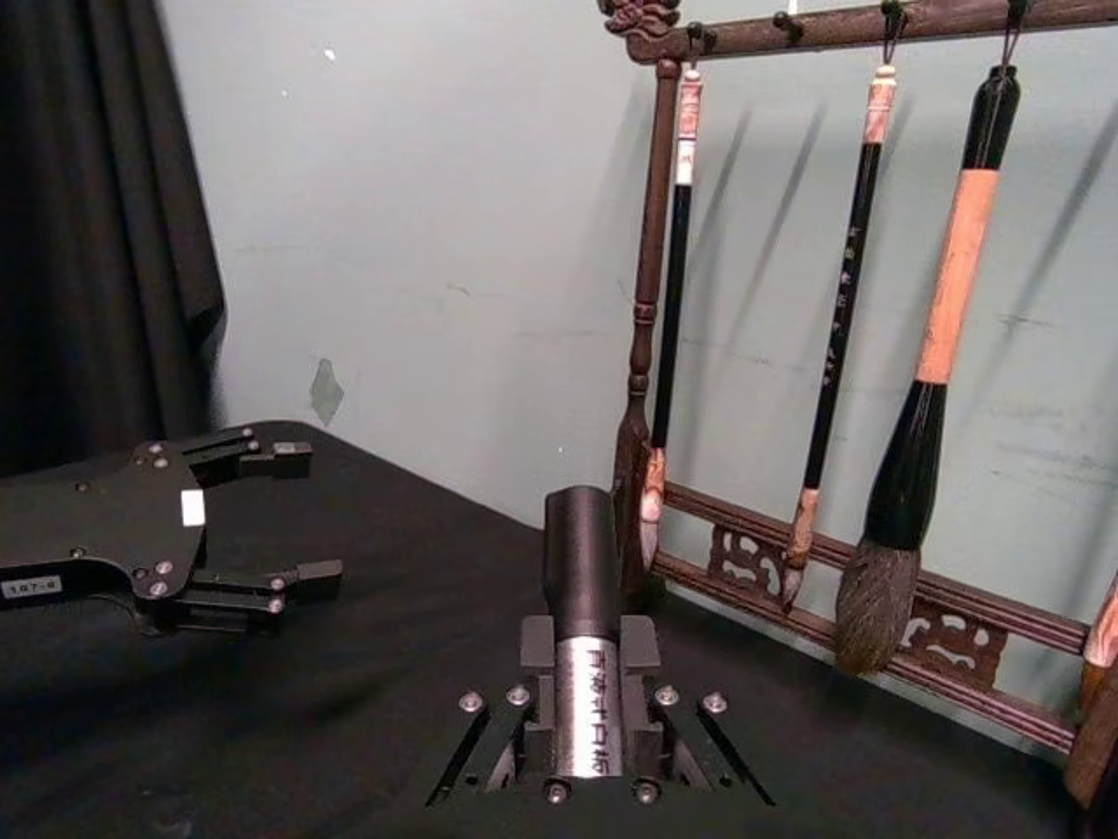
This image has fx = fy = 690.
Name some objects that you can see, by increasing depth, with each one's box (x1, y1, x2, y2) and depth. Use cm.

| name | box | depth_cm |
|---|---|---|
| calligraphy brush | [1080, 577, 1118, 711] | 26.2 |
| calligraphy brush | [781, 2, 905, 612] | 26.5 |
| calligraphy brush | [835, 31, 1020, 673] | 29.5 |
| wooden brush stand | [599, 0, 1118, 825] | 30.8 |
| calligraphy brush | [639, 66, 702, 568] | 37.9 |
| black curtain | [0, 0, 224, 475] | 81.6 |

